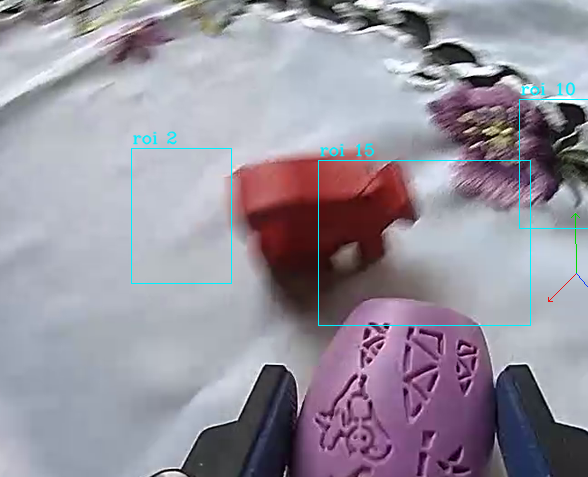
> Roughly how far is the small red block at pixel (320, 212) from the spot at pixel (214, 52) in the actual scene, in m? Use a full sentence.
The estimated distance from the spot at pixel (214, 52) to the small red block at pixel (320, 212) is 0.111 m.
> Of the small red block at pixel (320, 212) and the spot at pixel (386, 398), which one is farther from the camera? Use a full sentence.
As for the spot at pixel (386, 398) and the small red block at pixel (320, 212), the farther away is the small red block at pixel (320, 212).
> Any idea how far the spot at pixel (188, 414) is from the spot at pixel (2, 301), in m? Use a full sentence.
The estimated distance from the spot at pixel (2, 301) to the spot at pixel (188, 414) is 0.068 m.
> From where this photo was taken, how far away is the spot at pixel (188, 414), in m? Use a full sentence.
The distance between the lens and the spot at pixel (188, 414) is 0.135 m.
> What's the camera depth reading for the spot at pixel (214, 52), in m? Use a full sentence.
The spot at pixel (214, 52) sits 0.216 m from the camera.
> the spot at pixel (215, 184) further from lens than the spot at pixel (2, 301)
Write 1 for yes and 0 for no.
1
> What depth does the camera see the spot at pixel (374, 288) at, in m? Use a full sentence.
The estimated depth of the spot at pixel (374, 288) from the camera is 0.156 m.
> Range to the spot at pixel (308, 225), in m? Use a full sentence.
Along the camera's viewing axis, the spot at pixel (308, 225) is 0.142 m out.
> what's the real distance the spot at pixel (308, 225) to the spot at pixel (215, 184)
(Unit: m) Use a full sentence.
The vector from the spot at pixel (308, 225) to the spot at pixel (215, 184) has a length of 0.048 m.
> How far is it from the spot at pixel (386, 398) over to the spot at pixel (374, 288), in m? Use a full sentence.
As the crow flies, the spot at pixel (386, 398) to the spot at pixel (374, 288) is 0.060 m.
